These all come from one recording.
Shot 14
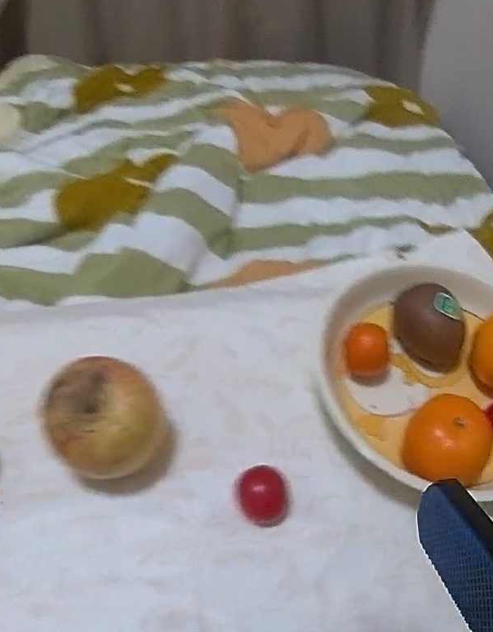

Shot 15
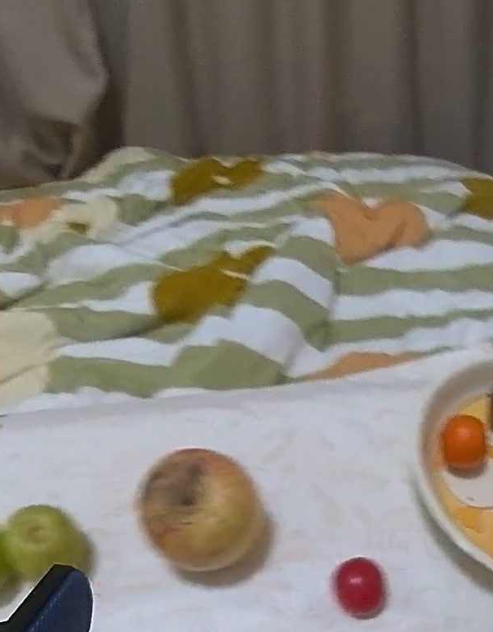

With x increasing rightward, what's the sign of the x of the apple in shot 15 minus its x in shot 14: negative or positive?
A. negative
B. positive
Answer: B. positive
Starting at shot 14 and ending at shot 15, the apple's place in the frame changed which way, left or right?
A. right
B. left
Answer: A. right
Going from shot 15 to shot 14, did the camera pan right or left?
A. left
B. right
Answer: B. right
